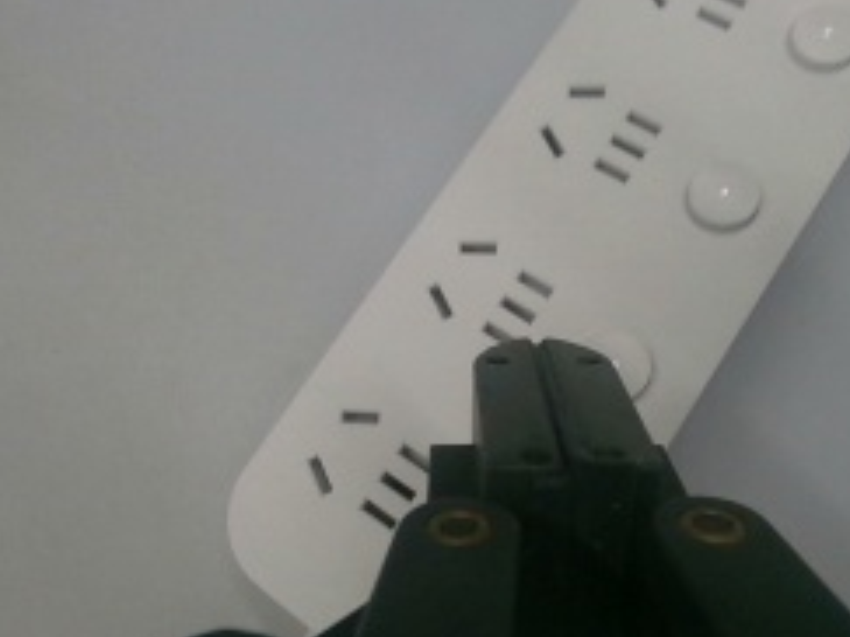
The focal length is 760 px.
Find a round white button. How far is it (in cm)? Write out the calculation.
Pixel: (827, 33)
Opposite edges: (802, 15), (849, 62)
Size in the image = sqrt((849 - 802)**2 + (62 - 15)**2) = 66 px
Real size ~ 1.4 cm
Distance from the camera = focal length * real size / size in the image = 760 * 1.4 / 66 = 16.1 cm
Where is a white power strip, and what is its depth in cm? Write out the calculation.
Pixel: (606, 232)
Opposite edges: (465, 159), (727, 345)
Size in the image = sqrt((727 - 465)**2 + (345 - 159)**2) = 321 px
Real size ~ 6.6 cm
Distance from the camera = focal length * real size / size in the image = 760 * 6.6 / 321 = 15.6 cm
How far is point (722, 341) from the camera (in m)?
0.146
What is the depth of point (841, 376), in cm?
17.1
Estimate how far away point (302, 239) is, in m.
0.197
